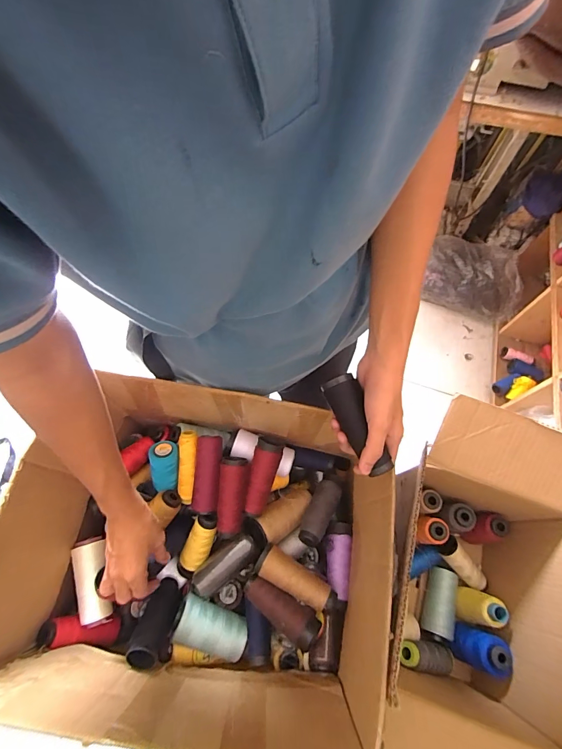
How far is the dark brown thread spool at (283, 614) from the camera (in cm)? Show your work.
Edge pixels: (245, 584), (317, 638)
Real size ≈ 12.6 cm
Size in pixels = √((317 − 245)² + (638 − 584)²) = 90 px
Focal length ≈ 350 px
Depth = focal length × real size / size in pixels = 350 × 12.6 / 90 = 49.0 cm
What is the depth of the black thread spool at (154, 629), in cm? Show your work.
Edge pixels: (166, 577), (142, 671)
Real size ≈ 13.9 cm
Size in pixels = √((166 − 142)² + (671 − 577)²) = 97 px
Depth = focal length × real size / size in pixels = 350 × 13.9 / 97 = 50.2 cm
